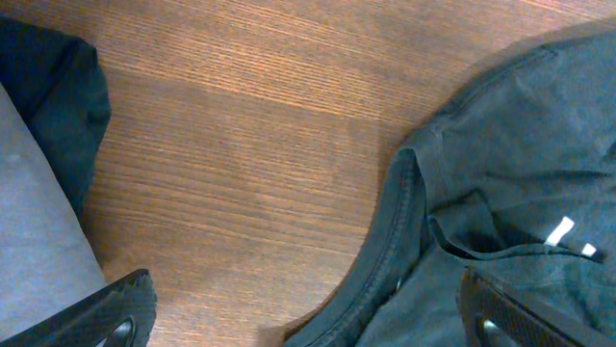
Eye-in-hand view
[request] How far left/right must the TCP travel to sit in line with the black garment at (x=52, y=78)?
[reply] Left by 14 cm.
[request] How much does the wrist need to advance for the fingertips to be even with the black garment at (x=52, y=78)?
[reply] 10 cm.
[request] In this wrist-cam shot, should you move up or down to point straight at the black garment at (x=52, y=78)?
[reply] Up.
